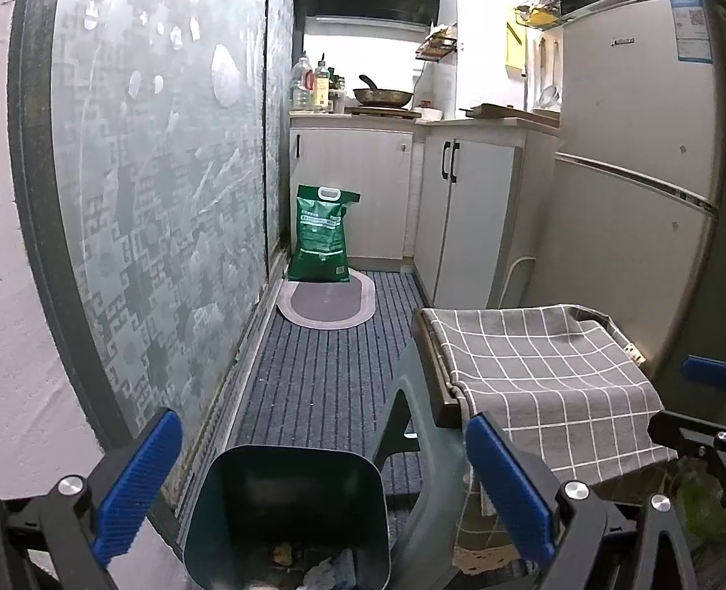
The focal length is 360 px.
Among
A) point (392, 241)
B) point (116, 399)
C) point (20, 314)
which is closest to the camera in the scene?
point (20, 314)

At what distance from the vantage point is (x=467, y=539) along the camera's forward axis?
247 mm

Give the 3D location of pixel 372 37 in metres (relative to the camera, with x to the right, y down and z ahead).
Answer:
(0.102, -1.455, 1.640)

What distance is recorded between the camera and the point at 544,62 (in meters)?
1.199

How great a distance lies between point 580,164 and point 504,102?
1087 millimetres

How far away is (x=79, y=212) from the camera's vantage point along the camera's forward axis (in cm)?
25.2

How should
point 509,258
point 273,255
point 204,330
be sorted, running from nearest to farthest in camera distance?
point 204,330, point 509,258, point 273,255

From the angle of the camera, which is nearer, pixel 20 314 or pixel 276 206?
pixel 20 314

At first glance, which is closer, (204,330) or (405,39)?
(204,330)

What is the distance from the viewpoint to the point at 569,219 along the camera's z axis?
0.588 m

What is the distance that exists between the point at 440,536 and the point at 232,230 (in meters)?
0.735

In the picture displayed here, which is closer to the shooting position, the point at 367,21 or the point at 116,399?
the point at 116,399

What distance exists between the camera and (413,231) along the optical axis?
1.659 meters

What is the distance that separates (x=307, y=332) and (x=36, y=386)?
105.1cm

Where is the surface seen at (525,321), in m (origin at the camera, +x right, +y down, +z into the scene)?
(0.213, 0.032, 0.432)

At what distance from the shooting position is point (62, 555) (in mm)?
35

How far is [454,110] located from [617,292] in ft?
4.245

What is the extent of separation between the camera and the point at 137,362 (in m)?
0.379

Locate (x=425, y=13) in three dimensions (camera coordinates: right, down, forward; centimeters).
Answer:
(42.0, -163.2, 157.0)

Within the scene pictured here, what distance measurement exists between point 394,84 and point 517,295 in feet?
5.062

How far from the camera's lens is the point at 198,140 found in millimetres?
527

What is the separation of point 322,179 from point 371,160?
23.7cm

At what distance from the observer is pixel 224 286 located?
2.461 ft
